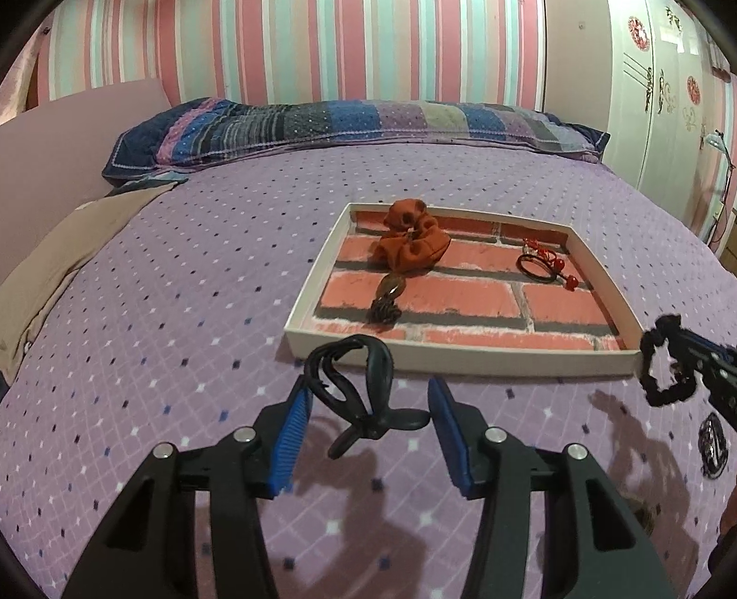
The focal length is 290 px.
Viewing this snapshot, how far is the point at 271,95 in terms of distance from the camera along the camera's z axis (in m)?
1.21

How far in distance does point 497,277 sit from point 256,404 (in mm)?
271

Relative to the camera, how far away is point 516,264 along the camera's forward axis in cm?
31.8

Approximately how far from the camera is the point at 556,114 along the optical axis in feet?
3.88

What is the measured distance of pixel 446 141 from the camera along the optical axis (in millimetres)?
876

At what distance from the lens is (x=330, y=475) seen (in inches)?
5.96

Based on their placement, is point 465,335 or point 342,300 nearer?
point 465,335

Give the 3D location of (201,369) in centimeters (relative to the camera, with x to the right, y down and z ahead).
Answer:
(-14.3, 5.9, 21.1)

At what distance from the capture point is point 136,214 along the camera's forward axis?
1.754 ft

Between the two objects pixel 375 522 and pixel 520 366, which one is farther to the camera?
pixel 520 366

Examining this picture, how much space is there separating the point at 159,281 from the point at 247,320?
17.9cm

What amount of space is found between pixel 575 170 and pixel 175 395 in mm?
1214

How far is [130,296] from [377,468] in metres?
0.37

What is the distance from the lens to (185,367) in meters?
0.21

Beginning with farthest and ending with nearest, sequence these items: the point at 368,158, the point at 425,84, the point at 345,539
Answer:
the point at 425,84, the point at 368,158, the point at 345,539

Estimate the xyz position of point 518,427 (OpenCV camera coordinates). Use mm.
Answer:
(105, 90, 168)

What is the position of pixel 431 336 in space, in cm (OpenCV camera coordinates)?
(5.4, 3.1, 24.0)

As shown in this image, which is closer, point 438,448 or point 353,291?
point 438,448

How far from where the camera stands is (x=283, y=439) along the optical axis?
0.07 meters

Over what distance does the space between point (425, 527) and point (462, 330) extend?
0.17 meters

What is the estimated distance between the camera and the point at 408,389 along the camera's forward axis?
7.88 inches

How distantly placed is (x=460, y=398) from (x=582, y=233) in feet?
1.37

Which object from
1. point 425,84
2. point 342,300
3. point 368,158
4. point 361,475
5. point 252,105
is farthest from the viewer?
point 425,84
